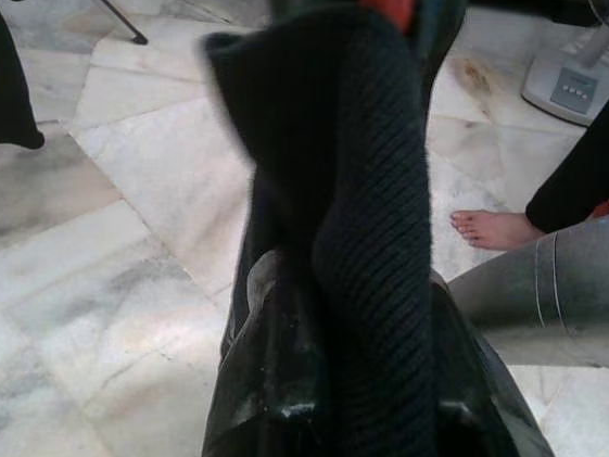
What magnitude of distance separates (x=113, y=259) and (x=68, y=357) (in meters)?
0.20

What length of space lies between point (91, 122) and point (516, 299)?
3.347 ft

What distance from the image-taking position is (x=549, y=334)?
304 mm

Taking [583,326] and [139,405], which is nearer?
[583,326]

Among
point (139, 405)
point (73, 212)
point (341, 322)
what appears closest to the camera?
point (341, 322)

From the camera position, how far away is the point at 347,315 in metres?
0.06

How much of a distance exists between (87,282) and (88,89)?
0.54 metres

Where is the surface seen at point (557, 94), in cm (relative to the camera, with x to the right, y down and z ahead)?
(70.9, -37.4, 121.8)

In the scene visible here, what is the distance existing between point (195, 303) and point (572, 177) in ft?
2.49

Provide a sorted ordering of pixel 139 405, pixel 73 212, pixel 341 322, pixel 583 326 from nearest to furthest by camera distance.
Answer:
pixel 341 322 < pixel 583 326 < pixel 139 405 < pixel 73 212

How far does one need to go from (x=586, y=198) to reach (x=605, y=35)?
2.227 ft

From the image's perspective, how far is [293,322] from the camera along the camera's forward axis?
0.204ft

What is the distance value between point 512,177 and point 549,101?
303 mm

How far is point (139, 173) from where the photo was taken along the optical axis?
96.9 cm

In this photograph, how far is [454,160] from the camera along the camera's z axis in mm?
1085

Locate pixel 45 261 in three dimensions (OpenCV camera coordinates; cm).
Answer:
(-50.7, 6.4, 84.8)

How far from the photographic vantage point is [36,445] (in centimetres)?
68.9

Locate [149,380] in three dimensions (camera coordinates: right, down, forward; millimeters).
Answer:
(-267, 262, 751)

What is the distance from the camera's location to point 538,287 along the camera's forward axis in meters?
0.30

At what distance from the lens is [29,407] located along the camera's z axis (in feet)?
2.35

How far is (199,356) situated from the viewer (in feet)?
2.56

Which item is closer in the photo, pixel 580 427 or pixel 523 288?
pixel 523 288

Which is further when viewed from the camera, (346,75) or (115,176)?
(115,176)
